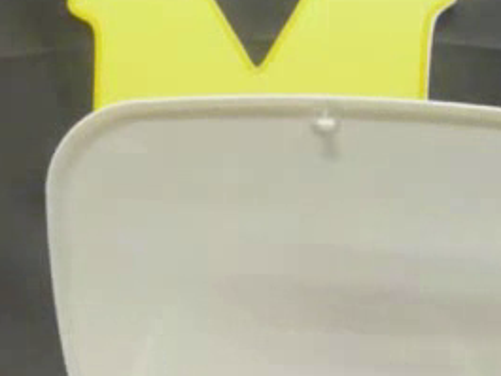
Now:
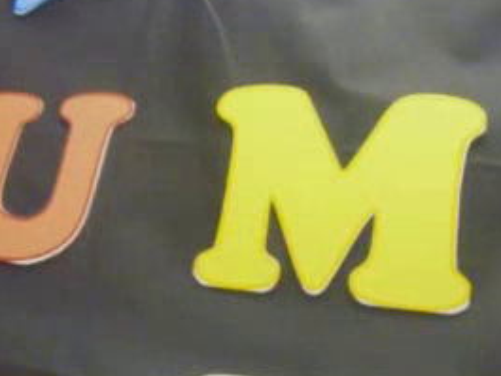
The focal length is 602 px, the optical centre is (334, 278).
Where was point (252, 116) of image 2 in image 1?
[117, 6]
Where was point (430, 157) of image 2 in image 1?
[382, 37]
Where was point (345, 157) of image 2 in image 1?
[257, 48]
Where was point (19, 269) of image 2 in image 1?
out of view
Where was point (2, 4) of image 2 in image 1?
out of view
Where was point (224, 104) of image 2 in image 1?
out of view
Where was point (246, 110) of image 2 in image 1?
out of view
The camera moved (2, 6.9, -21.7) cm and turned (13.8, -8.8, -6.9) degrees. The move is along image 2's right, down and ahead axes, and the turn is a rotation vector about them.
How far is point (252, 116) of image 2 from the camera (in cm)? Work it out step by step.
In image 1: (117, 6)
Lens distortion: too large to triangulate
Depth ≈ 77.6 cm
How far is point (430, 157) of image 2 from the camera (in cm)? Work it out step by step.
In image 1: (382, 37)
Lens distortion: too large to triangulate
Depth ≈ 73.6 cm
